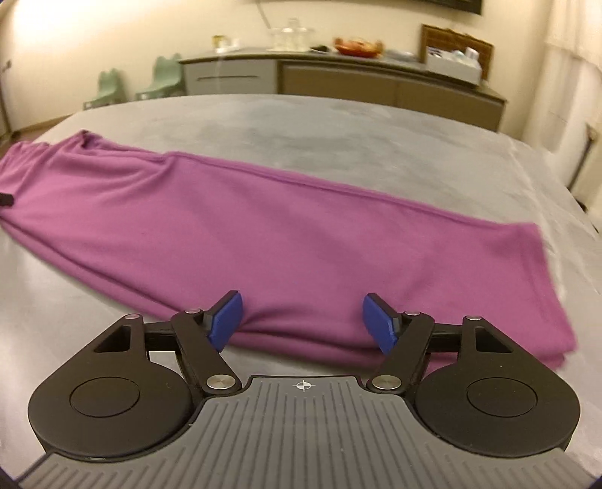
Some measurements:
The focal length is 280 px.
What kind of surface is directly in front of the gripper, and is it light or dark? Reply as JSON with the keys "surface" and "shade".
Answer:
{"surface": "table", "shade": "light"}
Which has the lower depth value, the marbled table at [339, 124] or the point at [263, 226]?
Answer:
point at [263, 226]
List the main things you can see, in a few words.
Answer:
Purple cloth, pale table, gripper, green chairs, cabinet with items on top
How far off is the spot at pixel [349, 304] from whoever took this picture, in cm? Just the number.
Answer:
16.3
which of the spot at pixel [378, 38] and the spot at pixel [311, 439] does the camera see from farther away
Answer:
spot at pixel [378, 38]
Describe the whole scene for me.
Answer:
A black and grey gripper with blue fingertips is facing a purple piece of fabric spread out on a pale table. Behind the table, a long low cabinet stands along the wall with various items on top. Two green chairs are in the background on the left.
